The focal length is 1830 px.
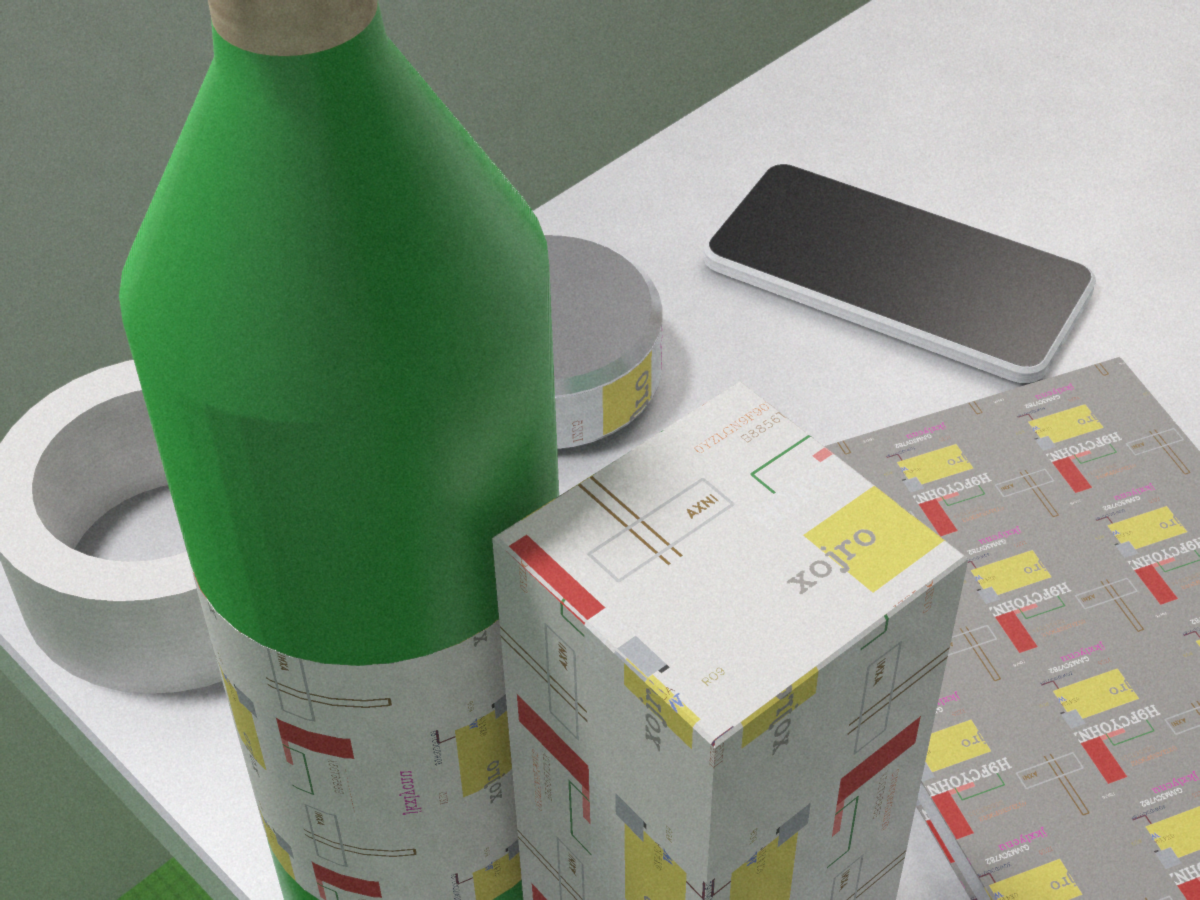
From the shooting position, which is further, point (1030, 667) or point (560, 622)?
point (1030, 667)

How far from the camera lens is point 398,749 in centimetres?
42.8

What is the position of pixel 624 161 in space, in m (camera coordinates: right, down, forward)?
(0.010, -0.122, 0.771)

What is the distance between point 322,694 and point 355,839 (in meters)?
0.062

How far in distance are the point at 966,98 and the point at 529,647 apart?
18.93 inches

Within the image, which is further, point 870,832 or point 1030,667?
point 1030,667

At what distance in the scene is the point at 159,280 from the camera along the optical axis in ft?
1.156

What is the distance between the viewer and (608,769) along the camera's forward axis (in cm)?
39.4

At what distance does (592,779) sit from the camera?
0.405 m

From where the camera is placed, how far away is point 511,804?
1.530 ft

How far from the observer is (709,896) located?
387 mm

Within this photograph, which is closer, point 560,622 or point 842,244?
point 560,622

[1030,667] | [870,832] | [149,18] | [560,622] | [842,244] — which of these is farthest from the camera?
[149,18]

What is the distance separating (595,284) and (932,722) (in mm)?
287

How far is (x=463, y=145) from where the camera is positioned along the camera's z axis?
356mm

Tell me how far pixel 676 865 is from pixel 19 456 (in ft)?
0.989

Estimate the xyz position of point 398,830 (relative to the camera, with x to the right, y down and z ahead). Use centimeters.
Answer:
(-5.0, 9.4, 45.4)

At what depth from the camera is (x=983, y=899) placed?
528 millimetres

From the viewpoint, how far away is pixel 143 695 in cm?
58.7

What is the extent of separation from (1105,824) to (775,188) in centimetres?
31.1

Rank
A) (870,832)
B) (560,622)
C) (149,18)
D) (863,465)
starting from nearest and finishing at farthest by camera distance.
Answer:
(560,622) → (870,832) → (863,465) → (149,18)

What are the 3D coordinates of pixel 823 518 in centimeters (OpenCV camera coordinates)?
(4.7, 1.4, 38.2)

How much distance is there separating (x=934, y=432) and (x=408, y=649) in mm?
293
